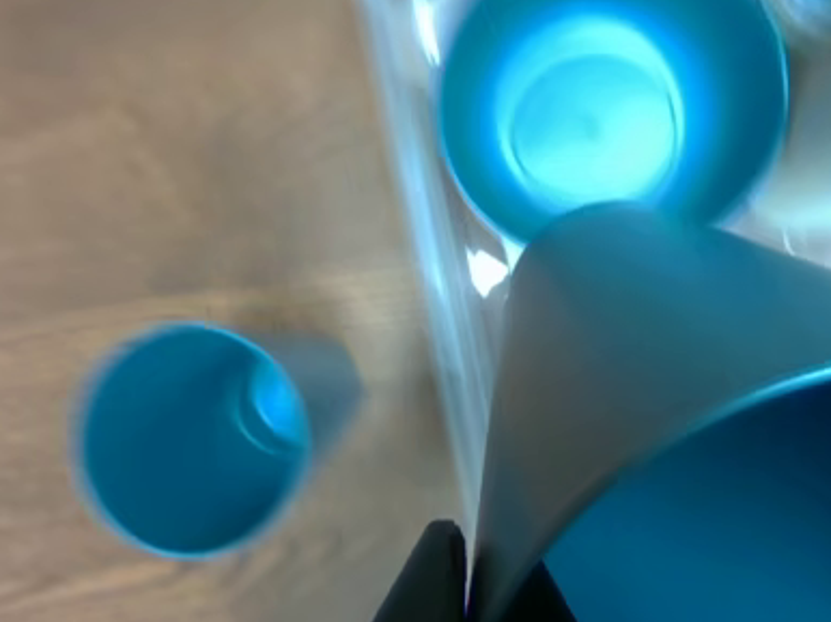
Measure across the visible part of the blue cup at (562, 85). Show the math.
Physical size ≈ 16.7 cm
Edge pixels: (440, 99), (785, 61)
Size in the image = sqrt((785 - 440)^2 + (99 - 61)^2) = 347 px
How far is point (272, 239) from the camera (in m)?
0.436
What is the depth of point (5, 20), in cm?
43.9
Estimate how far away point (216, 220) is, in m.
0.437
